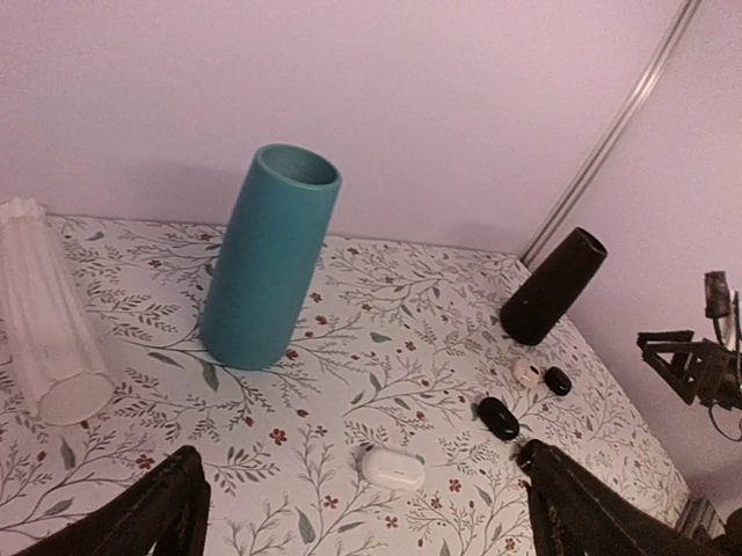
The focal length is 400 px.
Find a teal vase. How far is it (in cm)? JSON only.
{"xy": [269, 257], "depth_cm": 30.0}
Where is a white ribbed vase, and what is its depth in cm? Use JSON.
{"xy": [46, 313], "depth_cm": 24.0}
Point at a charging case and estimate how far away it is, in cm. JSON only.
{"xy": [392, 468], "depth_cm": 34.6}
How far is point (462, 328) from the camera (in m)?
0.61
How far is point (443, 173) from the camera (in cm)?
65.8
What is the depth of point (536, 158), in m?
0.73
